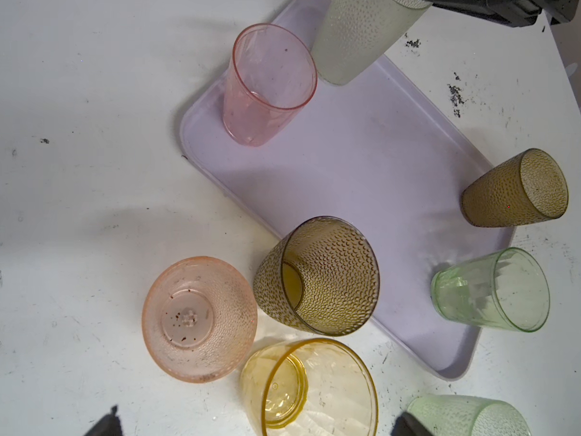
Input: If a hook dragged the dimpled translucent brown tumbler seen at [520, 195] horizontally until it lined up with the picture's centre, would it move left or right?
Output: left
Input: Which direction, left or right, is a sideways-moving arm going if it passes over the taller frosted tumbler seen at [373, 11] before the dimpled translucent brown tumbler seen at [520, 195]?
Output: right
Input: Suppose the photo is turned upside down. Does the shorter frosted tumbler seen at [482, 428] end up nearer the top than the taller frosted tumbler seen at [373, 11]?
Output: yes
